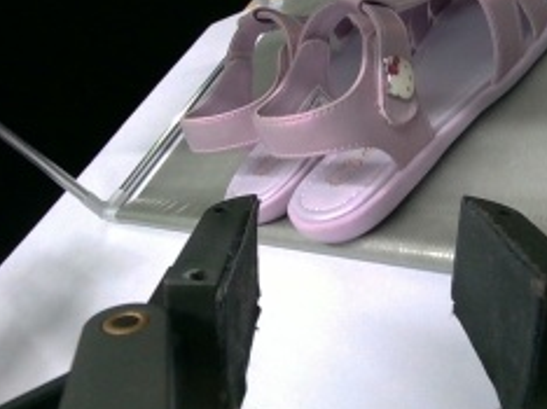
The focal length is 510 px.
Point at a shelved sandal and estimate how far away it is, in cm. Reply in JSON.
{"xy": [461, 33], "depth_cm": 24.8}
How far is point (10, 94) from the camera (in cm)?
106.6
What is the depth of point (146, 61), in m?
1.23
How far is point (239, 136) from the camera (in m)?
0.23
